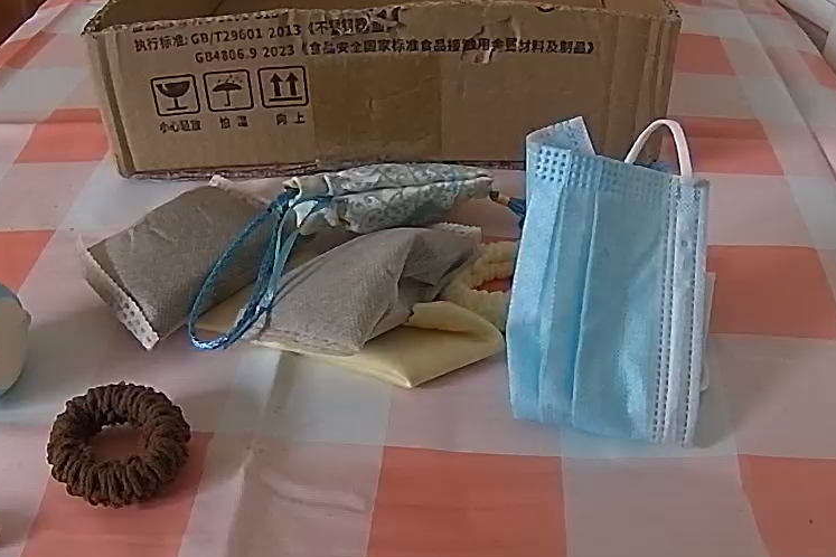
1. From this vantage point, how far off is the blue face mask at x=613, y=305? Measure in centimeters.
25.9 cm
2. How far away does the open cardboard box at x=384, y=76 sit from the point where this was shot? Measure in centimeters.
32.6 cm
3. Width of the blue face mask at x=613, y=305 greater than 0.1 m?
no
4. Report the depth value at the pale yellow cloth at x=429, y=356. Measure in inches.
10.8 in
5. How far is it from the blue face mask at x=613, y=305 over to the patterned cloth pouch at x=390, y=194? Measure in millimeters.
101 mm
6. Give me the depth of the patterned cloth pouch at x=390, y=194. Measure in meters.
0.302 m
